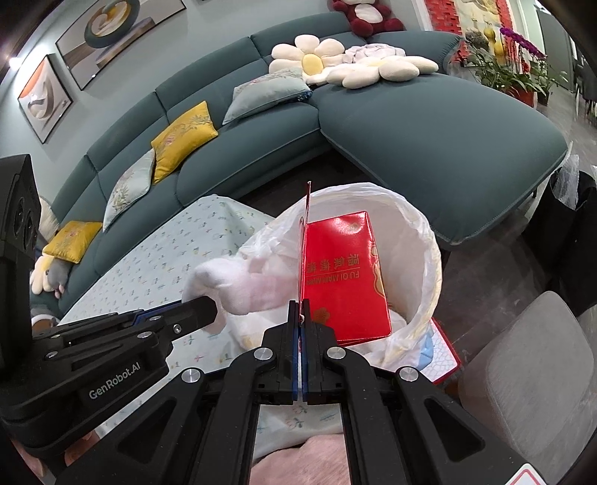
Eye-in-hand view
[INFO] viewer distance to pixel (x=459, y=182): 360 mm
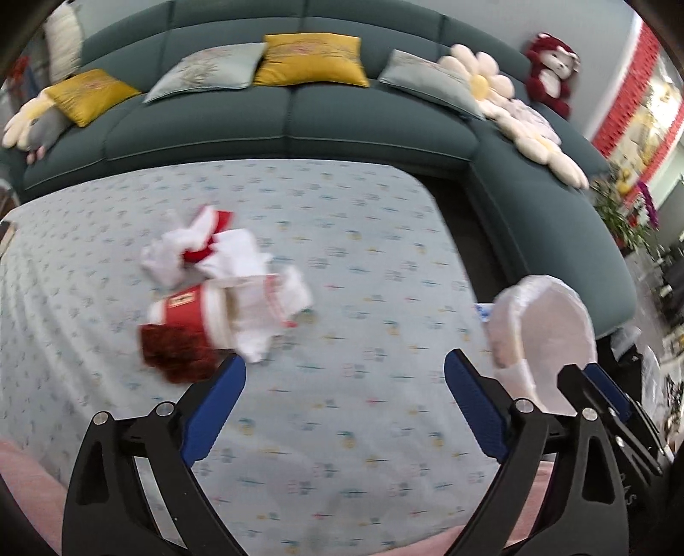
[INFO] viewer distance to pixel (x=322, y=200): 387 mm
